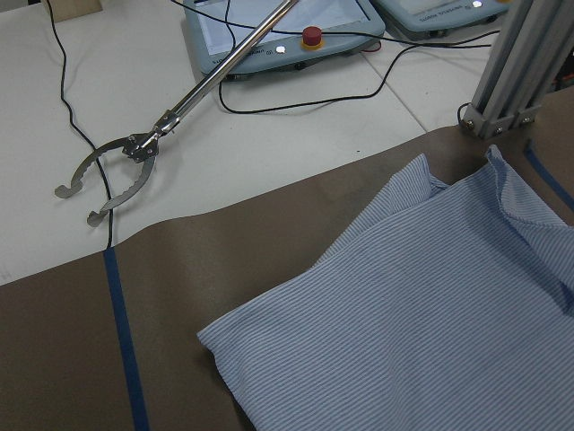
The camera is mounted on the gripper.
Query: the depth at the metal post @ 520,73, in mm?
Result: 355 mm.
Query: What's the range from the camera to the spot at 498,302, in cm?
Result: 32.5 cm.
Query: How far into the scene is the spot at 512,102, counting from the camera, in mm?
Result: 382 mm.
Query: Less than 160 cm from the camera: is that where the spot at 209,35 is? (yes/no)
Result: Yes.
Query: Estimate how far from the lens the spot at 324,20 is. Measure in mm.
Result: 663 mm.
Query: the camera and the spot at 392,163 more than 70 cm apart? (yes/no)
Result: No.
